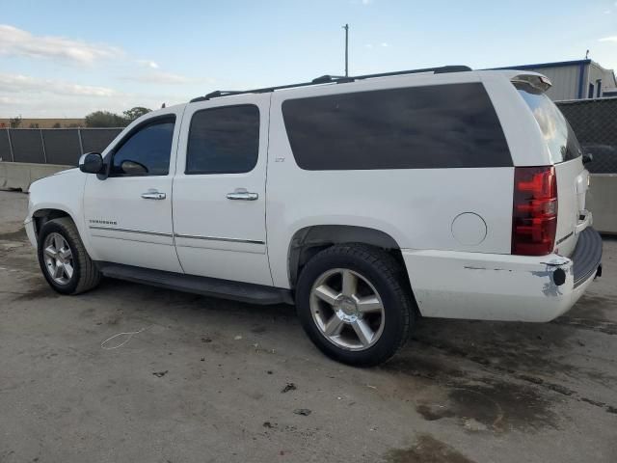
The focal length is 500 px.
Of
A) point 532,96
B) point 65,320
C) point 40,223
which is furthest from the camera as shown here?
point 40,223

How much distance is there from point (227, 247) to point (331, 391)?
138cm

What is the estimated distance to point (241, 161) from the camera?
3.81m

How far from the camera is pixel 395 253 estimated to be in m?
3.49

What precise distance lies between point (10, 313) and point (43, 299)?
0.45 metres

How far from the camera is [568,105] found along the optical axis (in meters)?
7.71

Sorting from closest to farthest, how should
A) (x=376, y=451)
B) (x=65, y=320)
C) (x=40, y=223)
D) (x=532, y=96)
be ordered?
(x=376, y=451), (x=532, y=96), (x=65, y=320), (x=40, y=223)

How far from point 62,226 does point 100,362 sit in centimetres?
199

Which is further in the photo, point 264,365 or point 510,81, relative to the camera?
point 264,365

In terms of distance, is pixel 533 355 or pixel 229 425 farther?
pixel 533 355

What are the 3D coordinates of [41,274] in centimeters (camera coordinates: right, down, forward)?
(-337, 54, 634)

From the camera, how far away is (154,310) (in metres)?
4.86

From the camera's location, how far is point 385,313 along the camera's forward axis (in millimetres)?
3250

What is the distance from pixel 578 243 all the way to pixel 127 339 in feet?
11.6

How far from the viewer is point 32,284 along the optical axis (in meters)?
5.89

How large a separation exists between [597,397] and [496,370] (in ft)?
2.00

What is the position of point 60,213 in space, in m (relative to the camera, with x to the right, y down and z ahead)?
(-2.66, -0.19, 5.36)

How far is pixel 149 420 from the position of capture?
294 cm

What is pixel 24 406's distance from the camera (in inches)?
123

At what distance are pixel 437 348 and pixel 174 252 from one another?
2.28m

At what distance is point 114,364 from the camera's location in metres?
3.68

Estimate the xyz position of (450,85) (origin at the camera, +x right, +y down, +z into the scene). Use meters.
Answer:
(0.85, -0.87, 2.99)

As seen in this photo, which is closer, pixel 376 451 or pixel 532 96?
pixel 376 451
